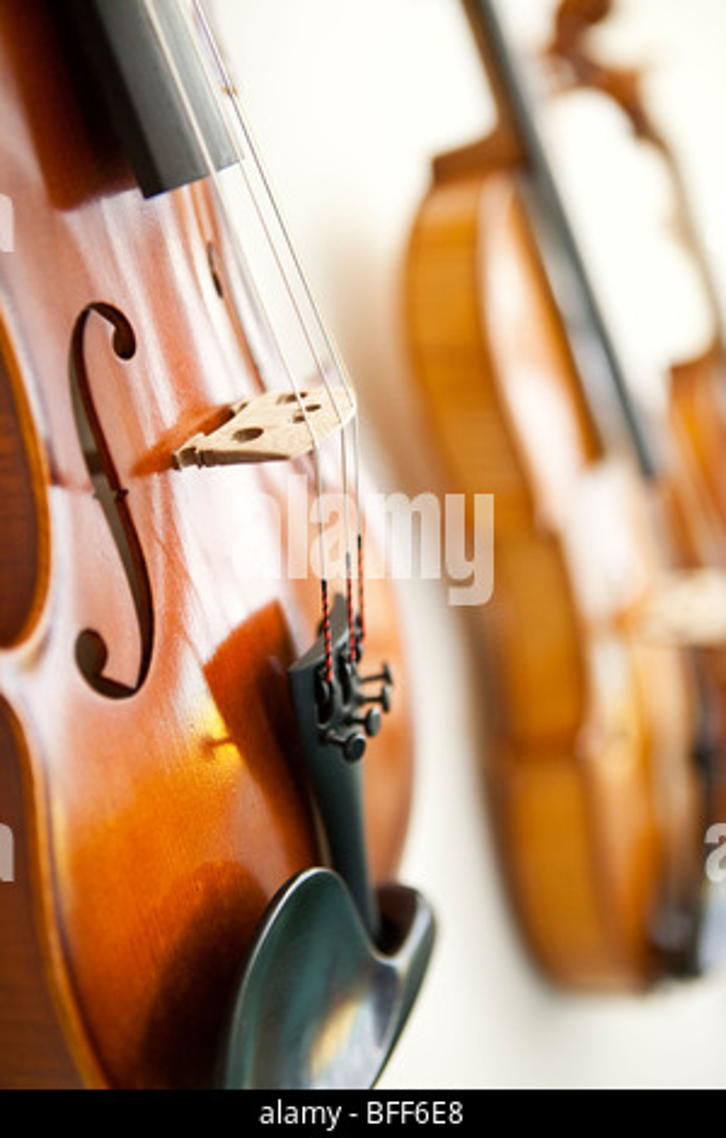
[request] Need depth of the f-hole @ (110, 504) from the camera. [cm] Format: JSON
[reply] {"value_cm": 32.8}
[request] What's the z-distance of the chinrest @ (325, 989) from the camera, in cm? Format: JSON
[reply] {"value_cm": 34.3}
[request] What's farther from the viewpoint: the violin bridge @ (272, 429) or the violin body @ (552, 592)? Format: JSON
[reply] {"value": "violin body"}
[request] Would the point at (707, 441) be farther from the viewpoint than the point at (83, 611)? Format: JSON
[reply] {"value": true}
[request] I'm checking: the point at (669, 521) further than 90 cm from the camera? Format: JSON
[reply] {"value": false}
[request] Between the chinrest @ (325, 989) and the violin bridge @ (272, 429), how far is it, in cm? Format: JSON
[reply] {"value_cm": 11.2}
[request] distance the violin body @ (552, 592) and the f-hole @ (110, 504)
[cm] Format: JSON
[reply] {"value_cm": 28.2}
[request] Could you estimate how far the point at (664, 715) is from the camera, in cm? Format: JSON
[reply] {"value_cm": 65.2}
